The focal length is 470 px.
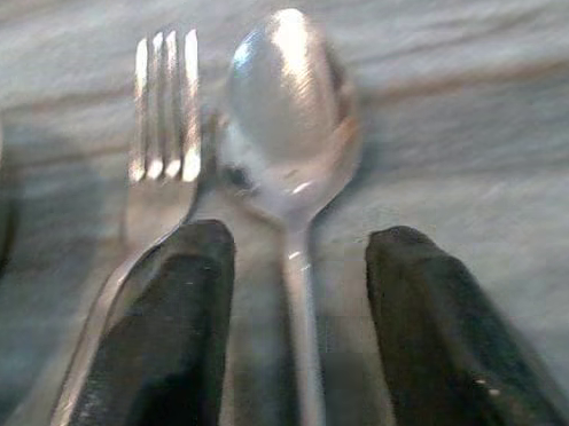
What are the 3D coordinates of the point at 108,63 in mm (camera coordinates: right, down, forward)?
(-70, -60, 182)

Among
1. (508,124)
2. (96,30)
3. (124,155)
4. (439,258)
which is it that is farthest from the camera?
(96,30)

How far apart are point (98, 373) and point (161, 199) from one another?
0.07 m

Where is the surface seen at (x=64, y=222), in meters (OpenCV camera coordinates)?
(-0.064, 0.003, 0.131)

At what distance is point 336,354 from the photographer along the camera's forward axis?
92 mm

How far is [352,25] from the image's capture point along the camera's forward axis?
16.1 centimetres

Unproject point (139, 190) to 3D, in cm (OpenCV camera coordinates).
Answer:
(-4.2, -0.6, 13.1)

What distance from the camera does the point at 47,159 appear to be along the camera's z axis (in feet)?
0.50

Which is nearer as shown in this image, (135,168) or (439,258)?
(439,258)

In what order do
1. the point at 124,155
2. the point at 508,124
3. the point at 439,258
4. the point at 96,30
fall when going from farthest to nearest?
the point at 96,30 → the point at 124,155 → the point at 508,124 → the point at 439,258

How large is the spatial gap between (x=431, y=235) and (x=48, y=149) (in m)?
0.13

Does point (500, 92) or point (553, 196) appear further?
point (500, 92)

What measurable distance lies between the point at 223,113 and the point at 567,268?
0.10 m

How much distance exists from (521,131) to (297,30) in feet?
0.22

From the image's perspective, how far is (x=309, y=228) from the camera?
4.70 inches

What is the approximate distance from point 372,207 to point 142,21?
0.475ft

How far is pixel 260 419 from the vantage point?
0.293 ft

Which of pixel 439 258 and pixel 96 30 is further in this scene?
pixel 96 30

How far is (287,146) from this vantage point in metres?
0.13

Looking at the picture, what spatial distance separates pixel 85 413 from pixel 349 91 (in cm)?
11.0

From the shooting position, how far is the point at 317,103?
13.1cm

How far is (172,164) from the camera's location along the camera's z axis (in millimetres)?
134

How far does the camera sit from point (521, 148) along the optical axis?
0.12 meters
